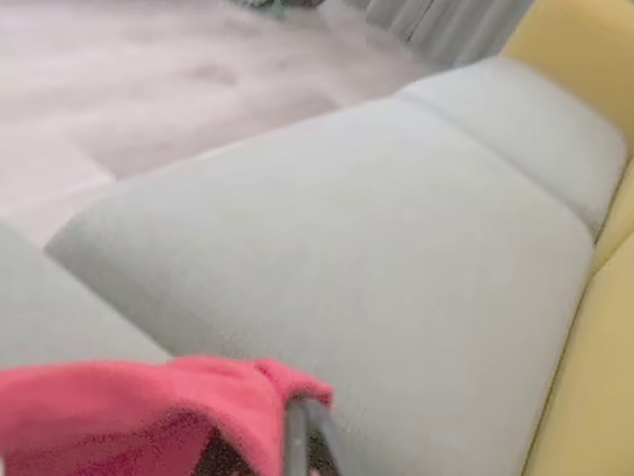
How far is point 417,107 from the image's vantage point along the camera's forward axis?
66.57 inches

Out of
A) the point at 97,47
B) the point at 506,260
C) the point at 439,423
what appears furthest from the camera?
the point at 97,47

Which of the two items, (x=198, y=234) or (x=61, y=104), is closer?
(x=198, y=234)

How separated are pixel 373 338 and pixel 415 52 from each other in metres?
3.103

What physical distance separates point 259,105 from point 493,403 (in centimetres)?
154.8

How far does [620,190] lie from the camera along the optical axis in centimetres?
211.7

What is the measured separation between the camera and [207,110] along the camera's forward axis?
2076 mm

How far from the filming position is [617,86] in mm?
2734

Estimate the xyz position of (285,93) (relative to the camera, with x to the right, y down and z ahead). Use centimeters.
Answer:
(-10.0, -43.8, 247.3)

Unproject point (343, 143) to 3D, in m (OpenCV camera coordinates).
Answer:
(0.041, -0.147, 1.277)

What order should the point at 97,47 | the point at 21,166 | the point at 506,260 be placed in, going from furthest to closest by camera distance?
1. the point at 97,47
2. the point at 21,166
3. the point at 506,260

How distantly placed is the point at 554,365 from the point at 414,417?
0.352 metres

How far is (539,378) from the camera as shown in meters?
0.993

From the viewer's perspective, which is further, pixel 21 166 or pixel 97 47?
pixel 97 47

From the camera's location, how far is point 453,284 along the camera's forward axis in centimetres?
105.9

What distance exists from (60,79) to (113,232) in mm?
1116

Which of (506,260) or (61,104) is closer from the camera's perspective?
(506,260)

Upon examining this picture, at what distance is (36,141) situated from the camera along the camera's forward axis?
1538 mm

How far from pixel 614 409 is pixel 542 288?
0.515 meters

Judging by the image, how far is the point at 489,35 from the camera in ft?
12.211

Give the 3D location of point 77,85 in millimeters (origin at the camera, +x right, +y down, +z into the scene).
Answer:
(-554, -349, 1823)

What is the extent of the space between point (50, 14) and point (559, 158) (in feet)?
4.363

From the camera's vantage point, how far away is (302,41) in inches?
118.44
